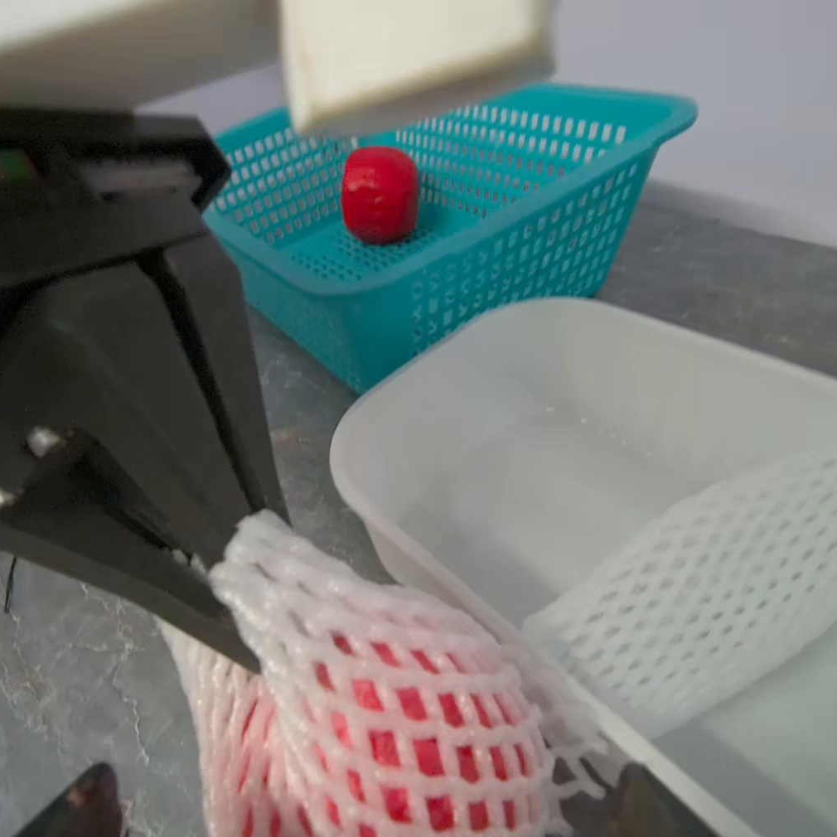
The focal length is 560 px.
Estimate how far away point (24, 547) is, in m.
0.097
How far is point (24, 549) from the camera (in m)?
0.097
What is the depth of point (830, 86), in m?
0.360
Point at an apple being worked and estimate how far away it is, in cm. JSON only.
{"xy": [380, 201], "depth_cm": 45.9}
